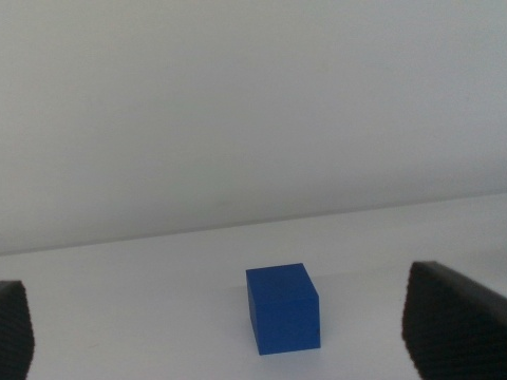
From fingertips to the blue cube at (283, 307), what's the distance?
Around 26.6 centimetres, I'd say.
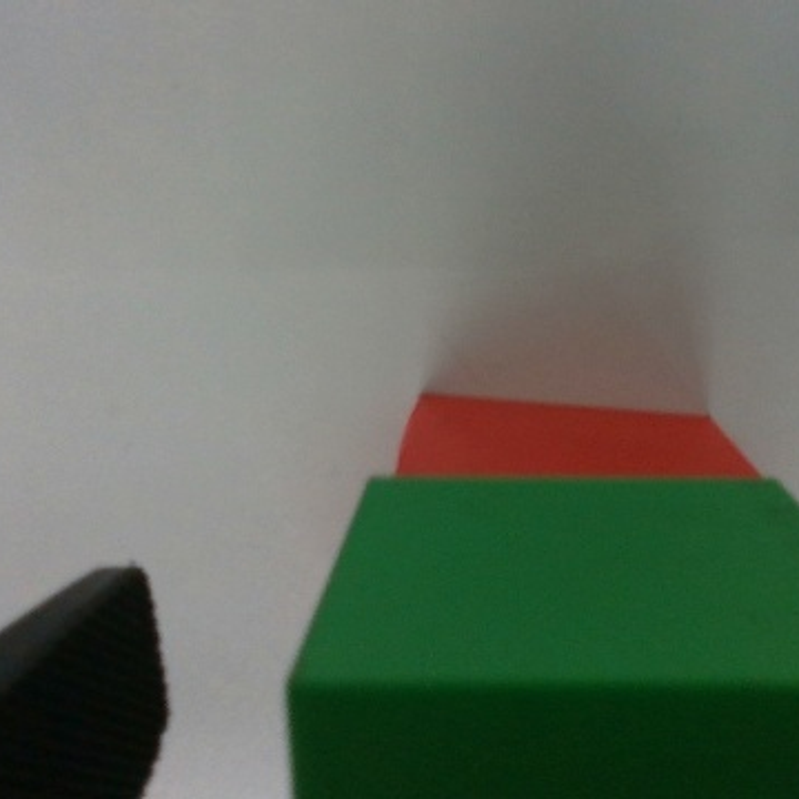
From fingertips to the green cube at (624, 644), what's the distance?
Around 4.1 centimetres, I'd say.
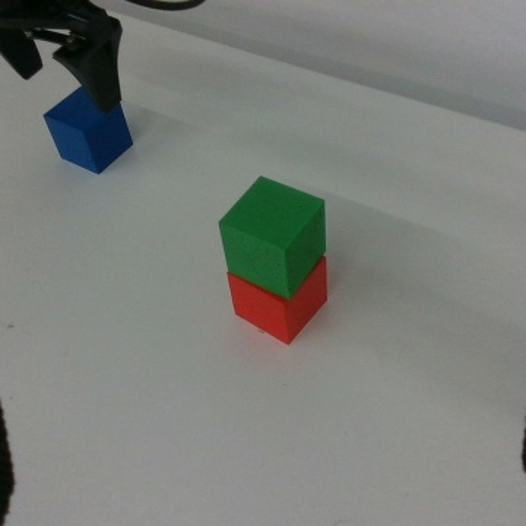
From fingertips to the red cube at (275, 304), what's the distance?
Around 32.5 centimetres, I'd say.
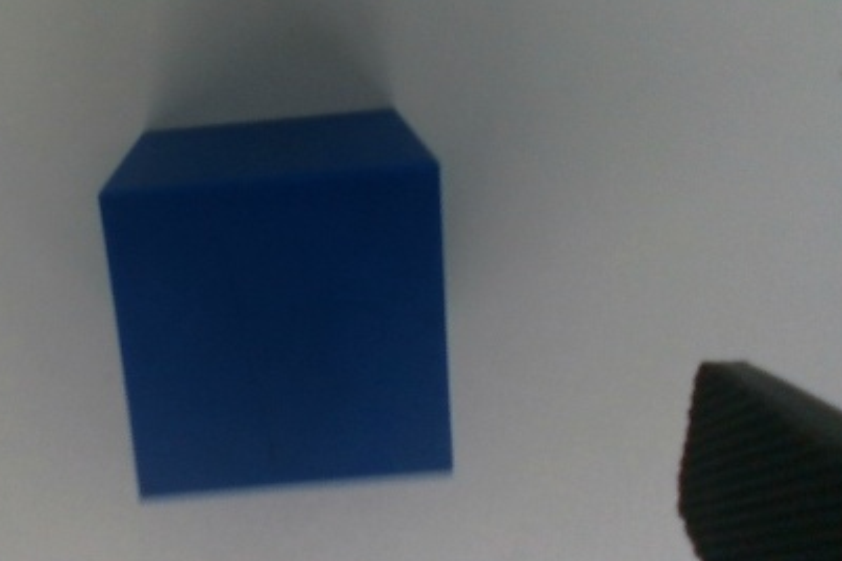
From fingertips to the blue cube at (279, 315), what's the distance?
Around 2.7 centimetres, I'd say.
